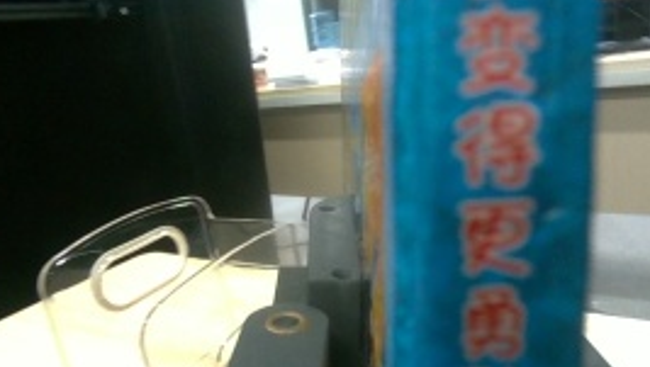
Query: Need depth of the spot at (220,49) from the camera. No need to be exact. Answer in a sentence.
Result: From where the picture was taken, the spot at (220,49) is about 1.5 metres away.
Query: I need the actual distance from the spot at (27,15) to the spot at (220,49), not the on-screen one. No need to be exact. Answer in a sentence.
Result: From the spot at (27,15) to the spot at (220,49) it is 0.5 metres.
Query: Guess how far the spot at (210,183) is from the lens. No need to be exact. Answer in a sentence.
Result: The depth at the spot at (210,183) is 1.6 metres.
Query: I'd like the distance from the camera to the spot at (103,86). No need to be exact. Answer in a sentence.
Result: From the viewpoint of this photo, the spot at (103,86) is 1.5 metres away.
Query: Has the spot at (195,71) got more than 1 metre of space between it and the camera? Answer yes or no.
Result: Yes
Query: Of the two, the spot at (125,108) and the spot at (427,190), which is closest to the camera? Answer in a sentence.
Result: The nearer to the camera, of the spot at (125,108) and the spot at (427,190), is the spot at (427,190).
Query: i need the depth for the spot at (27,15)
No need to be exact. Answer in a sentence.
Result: From where the picture was taken, the spot at (27,15) is about 1.3 metres away.
